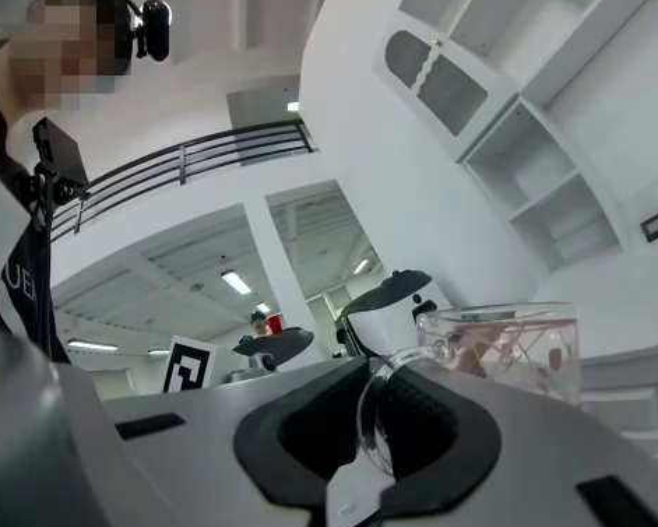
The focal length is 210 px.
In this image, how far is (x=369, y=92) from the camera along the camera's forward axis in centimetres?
122.7

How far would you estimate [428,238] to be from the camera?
1251mm

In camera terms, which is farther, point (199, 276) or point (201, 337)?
point (201, 337)

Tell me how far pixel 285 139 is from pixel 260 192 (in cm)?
109.7

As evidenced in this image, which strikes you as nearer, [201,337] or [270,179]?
[270,179]

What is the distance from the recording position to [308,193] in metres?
2.275

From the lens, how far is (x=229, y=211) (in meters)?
2.001

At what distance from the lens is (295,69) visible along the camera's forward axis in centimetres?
297.0

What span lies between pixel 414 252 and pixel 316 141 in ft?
6.104

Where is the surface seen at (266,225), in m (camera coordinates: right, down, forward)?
(-0.575, -0.336, 1.917)

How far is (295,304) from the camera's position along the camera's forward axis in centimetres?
172.2

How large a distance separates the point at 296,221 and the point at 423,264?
2.053 meters

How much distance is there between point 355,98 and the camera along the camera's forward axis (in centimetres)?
139.6

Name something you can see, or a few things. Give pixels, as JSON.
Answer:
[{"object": "cup", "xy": [505, 350]}]

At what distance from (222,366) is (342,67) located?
2088 millimetres

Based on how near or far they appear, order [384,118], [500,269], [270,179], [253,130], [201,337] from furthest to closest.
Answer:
[201,337], [253,130], [270,179], [384,118], [500,269]

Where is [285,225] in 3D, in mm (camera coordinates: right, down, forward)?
(-593, -505, 2873)

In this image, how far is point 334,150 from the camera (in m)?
2.030
